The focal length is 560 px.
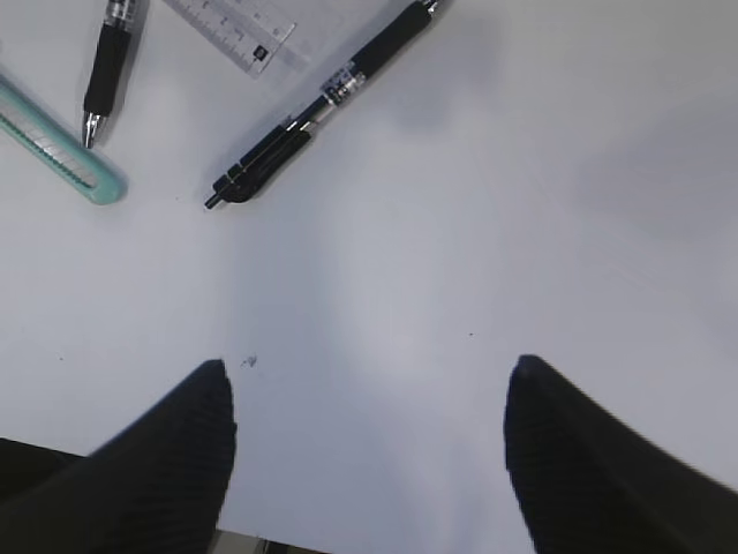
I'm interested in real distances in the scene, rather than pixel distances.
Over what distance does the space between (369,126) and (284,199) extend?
0.053 meters

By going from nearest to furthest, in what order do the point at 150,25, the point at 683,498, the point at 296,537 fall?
the point at 683,498 → the point at 150,25 → the point at 296,537

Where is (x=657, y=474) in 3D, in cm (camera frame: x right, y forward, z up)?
(3.8, 7.5, -2.9)

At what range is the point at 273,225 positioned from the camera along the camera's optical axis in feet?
0.895

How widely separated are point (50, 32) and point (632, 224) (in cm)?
28.3

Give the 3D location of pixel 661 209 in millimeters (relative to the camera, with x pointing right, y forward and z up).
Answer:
(140, 276, 22)

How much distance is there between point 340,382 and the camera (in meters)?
0.290

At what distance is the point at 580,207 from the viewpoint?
27.5cm

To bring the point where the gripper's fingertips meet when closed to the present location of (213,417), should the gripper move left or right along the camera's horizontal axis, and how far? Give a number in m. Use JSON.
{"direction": "left", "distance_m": 0.028}

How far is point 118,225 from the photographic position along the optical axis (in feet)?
0.888

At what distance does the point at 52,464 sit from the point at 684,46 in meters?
0.371

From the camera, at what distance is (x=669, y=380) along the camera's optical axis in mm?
295

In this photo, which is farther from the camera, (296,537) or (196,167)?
(296,537)

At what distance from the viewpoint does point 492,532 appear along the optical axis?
31.1cm

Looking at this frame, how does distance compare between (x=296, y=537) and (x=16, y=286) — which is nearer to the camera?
(x=16, y=286)

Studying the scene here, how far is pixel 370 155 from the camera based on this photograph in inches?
10.52

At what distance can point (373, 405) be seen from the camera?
0.963 feet

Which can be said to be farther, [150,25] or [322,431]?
[322,431]

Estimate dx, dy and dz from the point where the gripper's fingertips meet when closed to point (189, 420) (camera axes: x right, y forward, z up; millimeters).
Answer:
(-28, -28, -1)

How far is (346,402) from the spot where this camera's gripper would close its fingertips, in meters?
0.179

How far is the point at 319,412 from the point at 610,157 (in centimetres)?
19.1

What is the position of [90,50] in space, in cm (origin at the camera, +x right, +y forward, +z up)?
(-12.5, 25.4, 9.1)

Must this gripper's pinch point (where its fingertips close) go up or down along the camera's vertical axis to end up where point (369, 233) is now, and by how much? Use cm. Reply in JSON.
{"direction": "up", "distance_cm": 3.6}

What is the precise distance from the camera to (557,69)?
261mm

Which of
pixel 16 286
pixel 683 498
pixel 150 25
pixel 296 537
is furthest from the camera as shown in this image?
pixel 296 537

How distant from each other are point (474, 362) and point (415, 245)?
0.226 feet

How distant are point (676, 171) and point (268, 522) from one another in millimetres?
274
